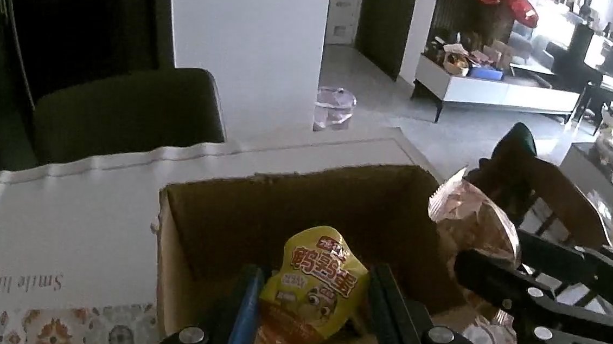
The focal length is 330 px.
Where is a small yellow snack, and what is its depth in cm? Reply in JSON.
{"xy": [320, 284], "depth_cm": 11.3}
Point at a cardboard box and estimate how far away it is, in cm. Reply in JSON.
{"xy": [215, 225], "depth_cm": 28.1}
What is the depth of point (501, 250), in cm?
14.0
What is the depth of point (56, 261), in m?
0.333
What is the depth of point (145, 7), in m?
1.033
